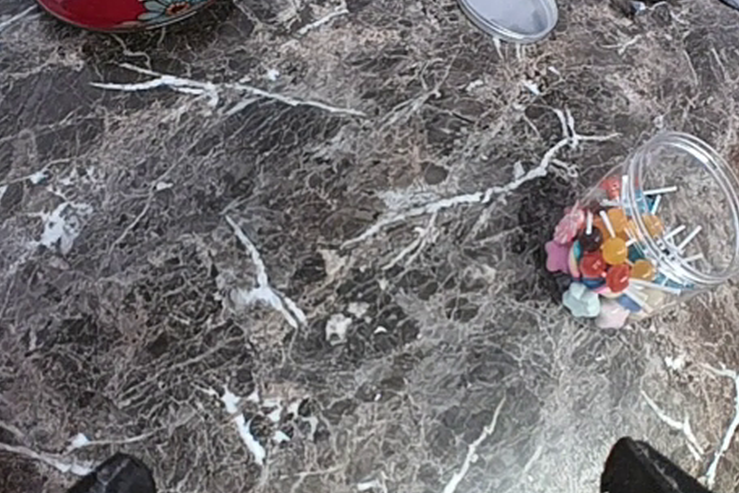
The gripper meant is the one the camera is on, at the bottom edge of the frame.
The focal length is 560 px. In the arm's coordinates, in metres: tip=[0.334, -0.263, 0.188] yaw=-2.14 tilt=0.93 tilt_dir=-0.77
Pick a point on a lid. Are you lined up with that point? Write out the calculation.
Lid: at (506, 2)
Spot straight below the gripper: (291, 474)
Gap right in the image ≈ 0.152 m
Gap up in the image ≈ 0.331 m
Image right, in the arm's axes = (cos(yaw), sin(yaw)) = (cos(-2.14), sin(-2.14)) = (-0.539, -0.842)
Image up, in the arm's axes = (-sin(yaw), cos(yaw)) = (0.842, -0.539)
Move = gap right × image right + gap up × image up = 0.152 × (-0.539, -0.842) + 0.331 × (0.842, -0.539) = (0.197, -0.306) m
Goal = tip + move = (0.334, -0.263) + (0.197, -0.306) = (0.531, -0.569) m
Length of the move = √(0.197² + (-0.306)²) = 0.364 m
Lined up (within 0.02 m)? 0.364 ≥ 0.02, so no
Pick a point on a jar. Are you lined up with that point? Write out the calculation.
Jar: at (658, 253)
Spot straight below the gripper: (291, 474)
Gap right in the image ≈ 0.158 m
Gap up in the image ≈ 0.088 m
Image right, in the arm's axes = (cos(yaw), sin(yaw)) = (cos(-2.14), sin(-2.14)) = (-0.539, -0.842)
Image up, in the arm's axes = (-sin(yaw), cos(yaw)) = (0.842, -0.539)
Move = gap right × image right + gap up × image up = 0.158 × (-0.539, -0.842) + 0.088 × (0.842, -0.539) = (-0.011, -0.180) m
Goal = tip + move = (0.334, -0.263) + (-0.011, -0.180) = (0.323, -0.443) m
Length of the move = √((-0.011)² + (-0.180)²) = 0.180 m
Lined up (within 0.02 m)? 0.180 ≥ 0.02, so no
